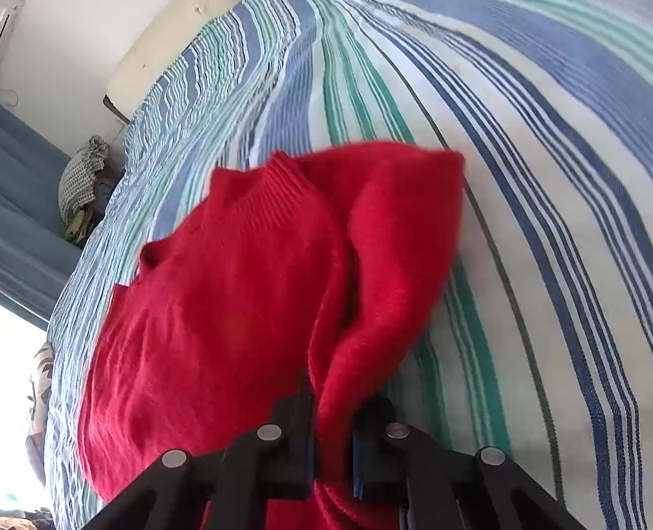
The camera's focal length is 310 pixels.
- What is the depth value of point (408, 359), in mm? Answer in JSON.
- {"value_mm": 98}
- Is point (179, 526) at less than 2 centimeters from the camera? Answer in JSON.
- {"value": false}
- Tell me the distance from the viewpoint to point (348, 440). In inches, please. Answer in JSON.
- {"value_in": 3.0}
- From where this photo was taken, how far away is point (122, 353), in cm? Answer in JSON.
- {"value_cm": 21.1}
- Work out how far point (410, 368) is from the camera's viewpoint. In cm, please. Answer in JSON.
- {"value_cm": 9.6}
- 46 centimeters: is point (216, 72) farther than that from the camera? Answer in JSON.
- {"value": true}
